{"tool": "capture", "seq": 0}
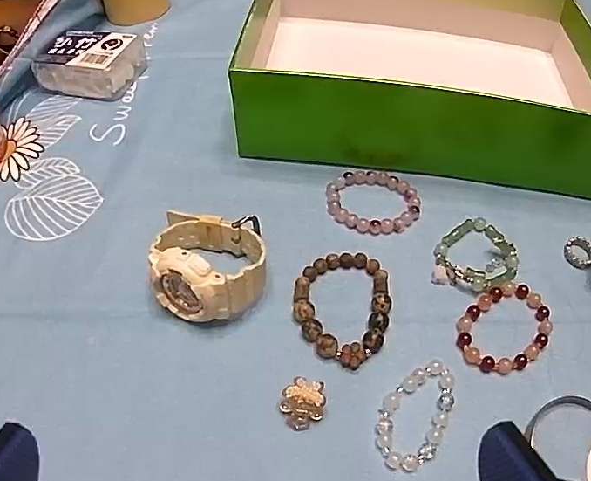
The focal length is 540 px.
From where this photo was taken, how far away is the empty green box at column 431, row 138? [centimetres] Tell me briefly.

33.1 centimetres from the camera.

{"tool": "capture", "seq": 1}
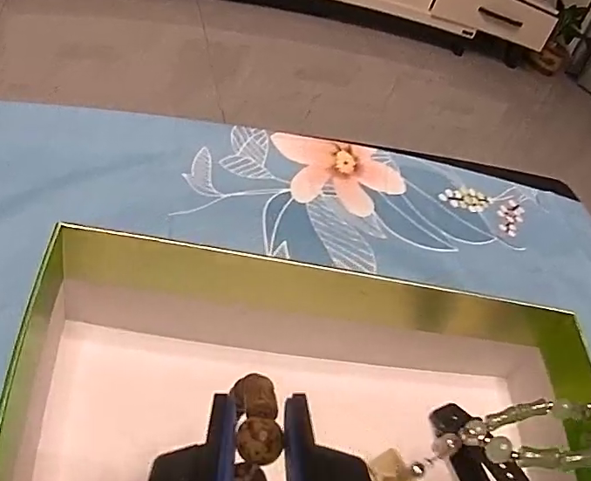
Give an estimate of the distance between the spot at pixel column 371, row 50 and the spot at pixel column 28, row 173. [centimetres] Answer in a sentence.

That's roughly 163.1 centimetres.

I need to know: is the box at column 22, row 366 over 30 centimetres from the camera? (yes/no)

No.

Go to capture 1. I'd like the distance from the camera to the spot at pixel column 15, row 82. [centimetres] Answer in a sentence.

I'd say 109.0 centimetres.

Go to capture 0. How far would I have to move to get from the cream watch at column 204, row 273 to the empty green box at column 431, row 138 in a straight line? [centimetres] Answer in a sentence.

I'd say 16.9 centimetres.

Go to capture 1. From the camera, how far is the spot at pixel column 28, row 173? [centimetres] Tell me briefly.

Roughly 31.4 centimetres.

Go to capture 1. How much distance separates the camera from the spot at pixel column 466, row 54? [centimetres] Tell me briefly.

207.5 centimetres from the camera.

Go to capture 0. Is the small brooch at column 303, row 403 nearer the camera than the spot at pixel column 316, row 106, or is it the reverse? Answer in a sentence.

The closer one is the small brooch at column 303, row 403.

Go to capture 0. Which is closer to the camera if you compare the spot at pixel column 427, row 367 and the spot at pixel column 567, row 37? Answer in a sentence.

The spot at pixel column 427, row 367 is nearer the lens.

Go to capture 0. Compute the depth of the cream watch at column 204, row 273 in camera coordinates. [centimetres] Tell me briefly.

Approximately 26.2 centimetres.

